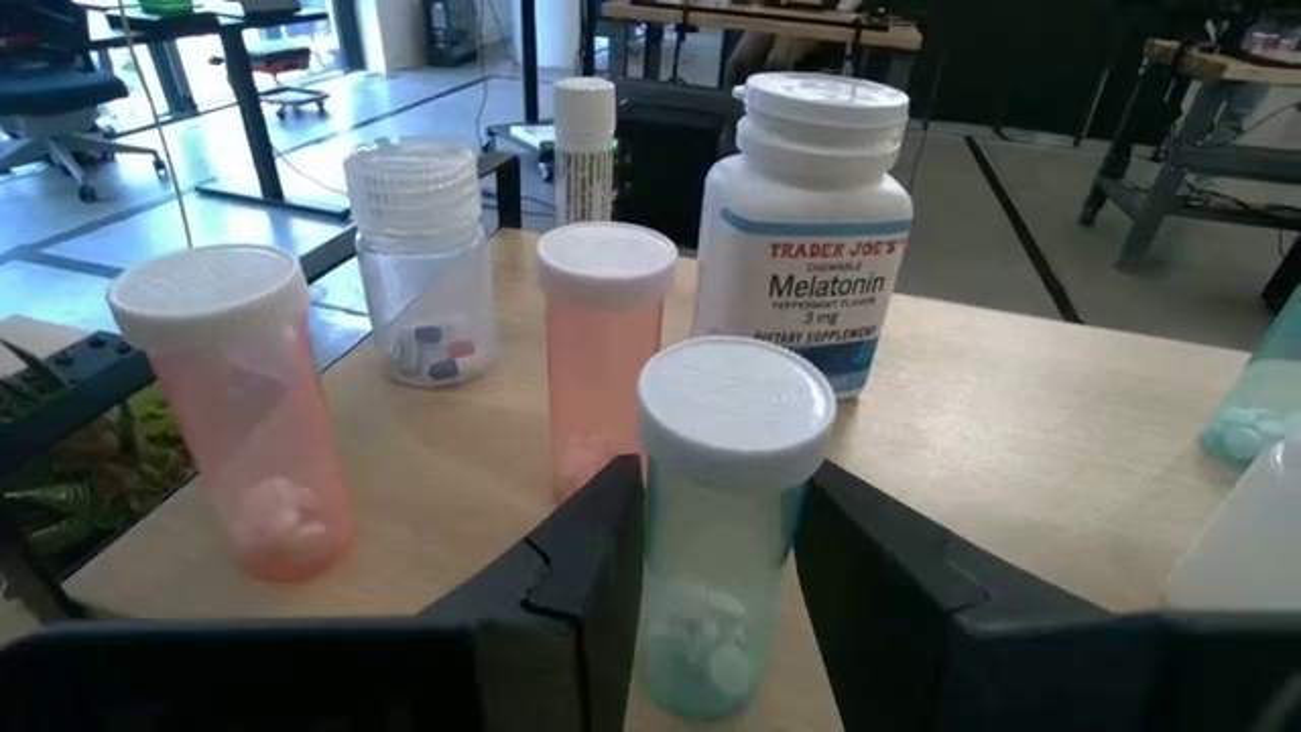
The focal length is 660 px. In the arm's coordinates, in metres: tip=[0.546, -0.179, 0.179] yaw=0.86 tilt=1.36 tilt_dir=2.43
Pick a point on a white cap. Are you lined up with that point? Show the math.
White cap: at (736, 395)
Where the gripper would land if it went straight down: (729, 481)
Error right in the picture ≈ -0.001 m
Error up in the picture ≈ -0.011 m (as if seen from straight overhead; perspective puts the point's pixel above the landing spot)
Picture right, in the arm's axes = (cos(yaw), sin(yaw)) = (cos(0.86), sin(0.86)) = (0.652, 0.758)
Picture up, in the arm's axes = (-sin(yaw), cos(yaw)) = (-0.758, 0.652)
Move = error right × picture right + error up × picture up = -0.001 × (0.652, 0.758) + (-0.011) × (-0.758, 0.652) = (0.008, -0.008) m
New position = tip + move = (0.546, -0.179) + (0.008, -0.008) = (0.554, -0.187) m
Distance to move = √(0.008² + (-0.008)²) = 0.011 m
Lined up (within 0.02 m)? 0.011 < 0.02, so yes
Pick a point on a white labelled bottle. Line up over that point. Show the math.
White labelled bottle: at (812, 212)
Where the gripper would land if it went straight down: (729, 481)
Error right in the picture ≈ 0.022 m
Error up in the picture ≈ 0.066 m
Picture right, in the arm's axes = (cos(yaw), sin(yaw)) = (cos(0.86), sin(0.86)) = (0.652, 0.758)
Picture up, in the arm's axes = (-sin(yaw), cos(yaw)) = (-0.758, 0.652)
Move = error right × picture right + error up × picture up = 0.022 × (0.652, 0.758) + 0.066 × (-0.758, 0.652) = (-0.036, 0.060) m
New position = tip + move = (0.546, -0.179) + (-0.036, 0.060) = (0.510, -0.119) m
Distance to move = √((-0.036)² + 0.060²) = 0.070 m
Lined up to begin with (within 0.02 m)? 0.070 ≥ 0.02, so no
